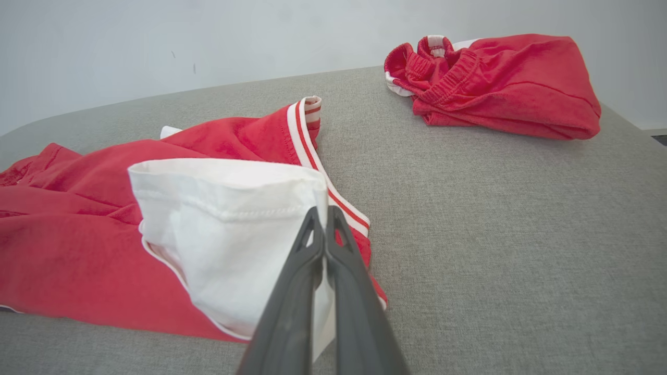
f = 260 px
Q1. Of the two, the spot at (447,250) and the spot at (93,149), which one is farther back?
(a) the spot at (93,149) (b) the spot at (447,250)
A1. a

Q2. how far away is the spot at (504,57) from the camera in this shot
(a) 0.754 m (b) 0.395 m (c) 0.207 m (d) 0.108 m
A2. c

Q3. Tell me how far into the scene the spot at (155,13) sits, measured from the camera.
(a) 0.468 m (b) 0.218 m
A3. a

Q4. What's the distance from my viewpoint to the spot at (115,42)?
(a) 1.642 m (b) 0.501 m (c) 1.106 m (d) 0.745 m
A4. b

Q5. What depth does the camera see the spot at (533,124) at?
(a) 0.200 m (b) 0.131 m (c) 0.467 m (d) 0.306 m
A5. a

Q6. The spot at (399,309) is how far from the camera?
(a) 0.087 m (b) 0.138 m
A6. b

